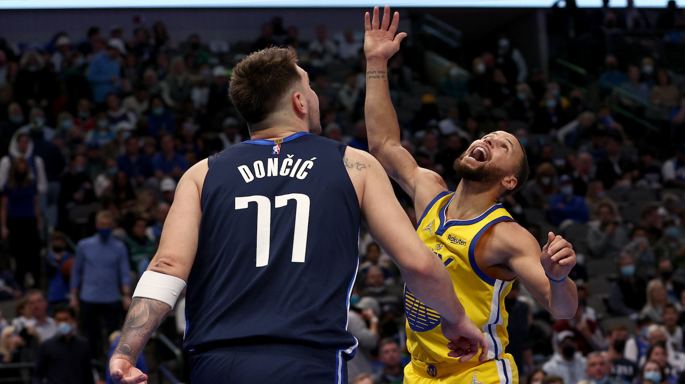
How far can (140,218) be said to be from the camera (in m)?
11.4

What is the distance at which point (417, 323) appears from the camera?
13.7 ft

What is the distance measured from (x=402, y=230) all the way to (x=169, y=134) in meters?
12.1

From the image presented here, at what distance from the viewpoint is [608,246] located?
45.4ft

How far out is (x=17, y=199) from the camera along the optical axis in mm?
12023

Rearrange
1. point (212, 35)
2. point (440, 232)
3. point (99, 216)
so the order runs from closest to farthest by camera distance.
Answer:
point (440, 232)
point (99, 216)
point (212, 35)

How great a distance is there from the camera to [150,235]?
37.8 ft

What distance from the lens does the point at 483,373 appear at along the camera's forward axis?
13.4 ft

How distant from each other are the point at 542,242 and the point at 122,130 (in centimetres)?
809

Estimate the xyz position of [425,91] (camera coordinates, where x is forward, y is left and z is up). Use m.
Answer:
(20.34, -2.19, 2.66)

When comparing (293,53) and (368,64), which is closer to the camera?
(293,53)

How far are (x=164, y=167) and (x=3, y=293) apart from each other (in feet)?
11.7

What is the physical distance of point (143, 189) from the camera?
43.2ft

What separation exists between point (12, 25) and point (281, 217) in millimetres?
19950

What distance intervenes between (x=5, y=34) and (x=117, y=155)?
28.4ft

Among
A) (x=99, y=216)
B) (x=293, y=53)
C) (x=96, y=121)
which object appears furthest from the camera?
(x=96, y=121)

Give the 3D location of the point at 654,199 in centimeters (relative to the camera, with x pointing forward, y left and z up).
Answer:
(1612, -654, -16)

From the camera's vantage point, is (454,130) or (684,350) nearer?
(684,350)

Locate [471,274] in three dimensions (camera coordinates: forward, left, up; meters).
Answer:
(4.12, -0.69, -0.44)

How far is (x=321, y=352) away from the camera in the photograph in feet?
9.09

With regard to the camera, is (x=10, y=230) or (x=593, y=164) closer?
(x=10, y=230)

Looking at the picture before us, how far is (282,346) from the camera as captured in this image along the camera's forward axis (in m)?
2.72

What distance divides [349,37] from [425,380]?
17.1 meters
